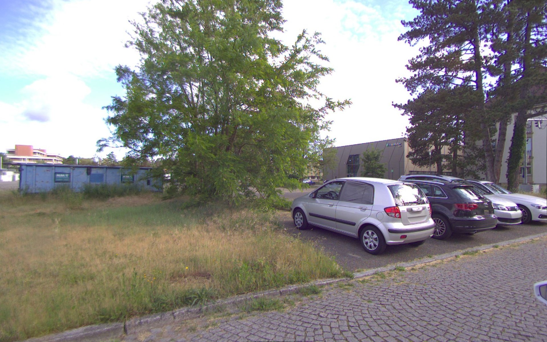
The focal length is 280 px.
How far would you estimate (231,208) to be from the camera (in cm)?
935

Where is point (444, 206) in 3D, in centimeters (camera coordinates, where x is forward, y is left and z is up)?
(696, -419, -79)

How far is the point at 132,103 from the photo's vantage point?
27.5 ft

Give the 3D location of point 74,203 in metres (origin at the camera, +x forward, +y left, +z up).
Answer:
(10.27, 7.35, -1.08)

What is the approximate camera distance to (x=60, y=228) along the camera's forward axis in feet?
24.0

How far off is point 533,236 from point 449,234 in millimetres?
2582

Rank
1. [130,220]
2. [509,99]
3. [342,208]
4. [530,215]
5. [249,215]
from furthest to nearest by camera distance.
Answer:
1. [509,99]
2. [530,215]
3. [130,220]
4. [249,215]
5. [342,208]

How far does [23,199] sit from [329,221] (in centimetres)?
1354

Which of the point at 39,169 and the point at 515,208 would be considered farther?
the point at 39,169

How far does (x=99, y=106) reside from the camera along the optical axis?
12.1m

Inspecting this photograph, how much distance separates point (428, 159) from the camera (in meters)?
45.4

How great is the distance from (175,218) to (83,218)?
2886 mm

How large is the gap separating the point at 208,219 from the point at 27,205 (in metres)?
8.39

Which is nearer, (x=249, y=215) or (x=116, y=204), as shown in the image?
(x=249, y=215)

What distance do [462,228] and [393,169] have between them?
59627mm

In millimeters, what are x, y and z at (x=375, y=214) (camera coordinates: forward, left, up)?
(5671, -2022, -800)

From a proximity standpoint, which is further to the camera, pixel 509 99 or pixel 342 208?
pixel 509 99

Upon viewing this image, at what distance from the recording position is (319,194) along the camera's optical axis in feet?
24.5

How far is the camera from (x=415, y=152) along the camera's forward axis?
4799 centimetres

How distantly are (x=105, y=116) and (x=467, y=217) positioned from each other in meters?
13.8

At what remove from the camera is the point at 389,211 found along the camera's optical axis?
5.59 meters

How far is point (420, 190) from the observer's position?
626 cm

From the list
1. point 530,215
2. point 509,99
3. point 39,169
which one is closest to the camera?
point 530,215
